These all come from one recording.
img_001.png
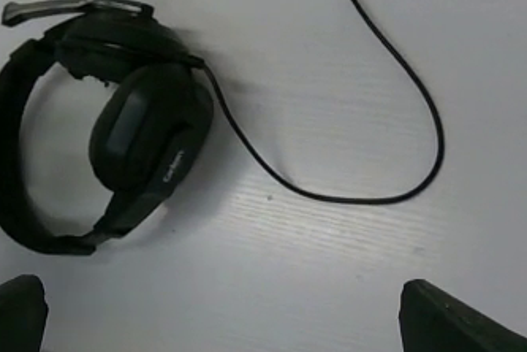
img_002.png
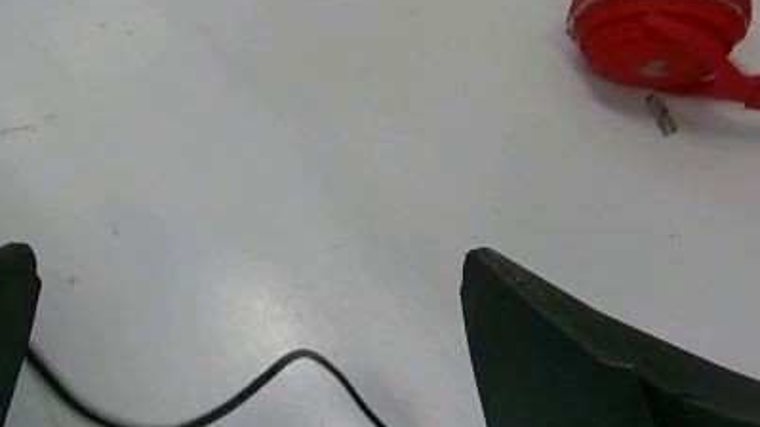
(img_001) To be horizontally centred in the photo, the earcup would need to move right.
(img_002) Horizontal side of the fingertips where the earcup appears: right
